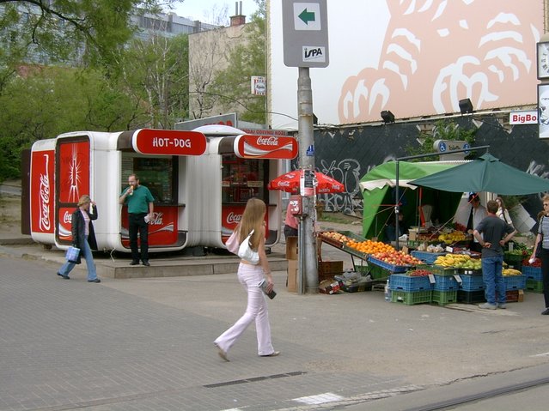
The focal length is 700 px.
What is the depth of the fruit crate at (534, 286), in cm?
1336.7
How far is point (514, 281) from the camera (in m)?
11.930
